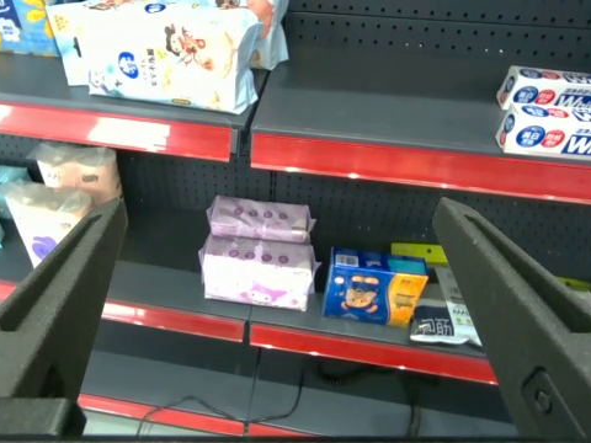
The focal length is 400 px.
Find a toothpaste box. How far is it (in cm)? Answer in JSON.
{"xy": [585, 134], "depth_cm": 42.3}
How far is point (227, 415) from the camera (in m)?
0.961
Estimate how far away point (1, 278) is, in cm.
78.0
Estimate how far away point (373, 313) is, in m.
0.735
